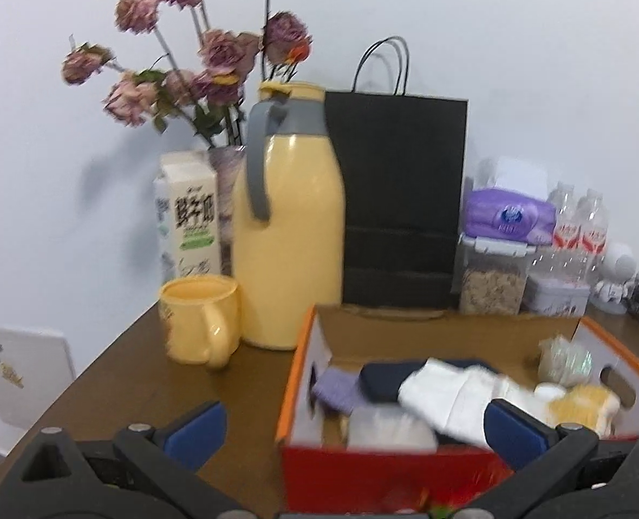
The camera's distance to the spot at pixel (627, 89) comes out to 57.4 cm.
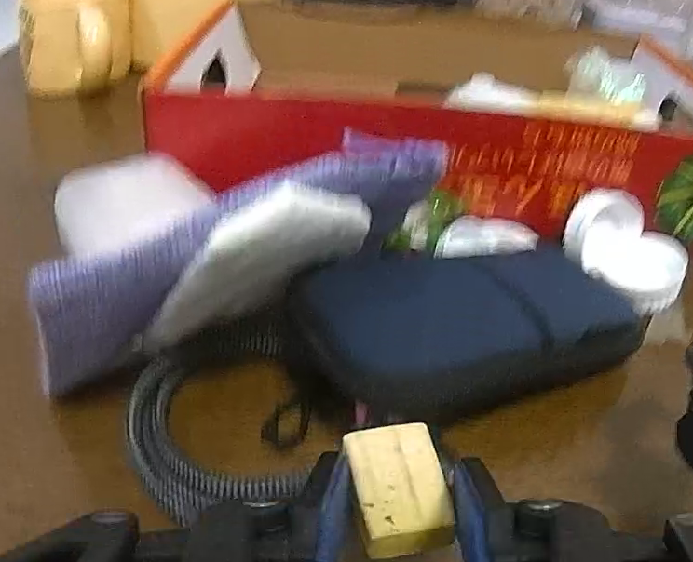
The camera's distance to the spot at pixel (524, 370) comes out to 21.9 cm.
